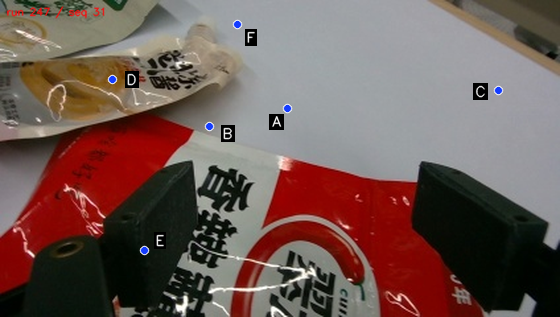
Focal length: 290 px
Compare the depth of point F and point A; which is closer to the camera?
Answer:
point A
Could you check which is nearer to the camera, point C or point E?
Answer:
point E
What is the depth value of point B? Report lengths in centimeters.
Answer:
18
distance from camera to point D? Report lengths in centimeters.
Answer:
16
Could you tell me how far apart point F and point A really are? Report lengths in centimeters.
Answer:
11
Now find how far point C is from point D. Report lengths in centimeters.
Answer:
32
